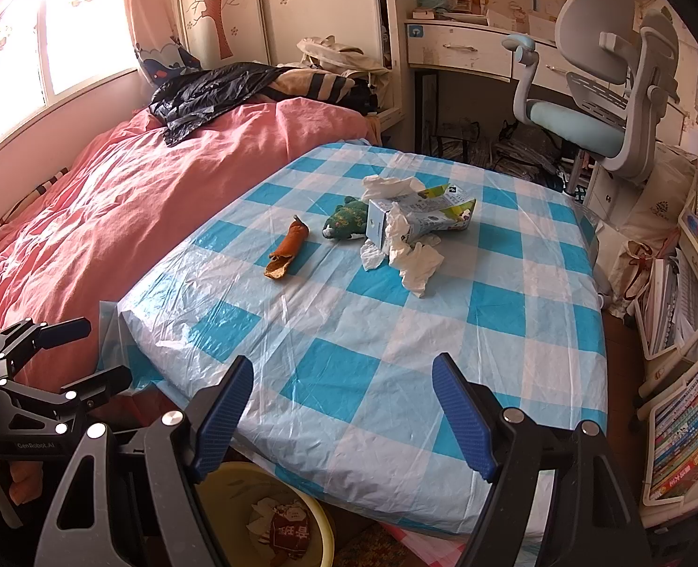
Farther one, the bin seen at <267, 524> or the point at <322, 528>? The bin seen at <267, 524>.
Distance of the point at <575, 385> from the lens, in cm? Approx. 16.4cm.
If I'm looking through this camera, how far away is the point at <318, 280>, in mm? Approx. 273mm.
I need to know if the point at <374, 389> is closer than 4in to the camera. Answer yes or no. No.
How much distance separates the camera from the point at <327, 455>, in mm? Approx. 155mm.
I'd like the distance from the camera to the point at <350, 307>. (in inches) Approx. 9.7in.
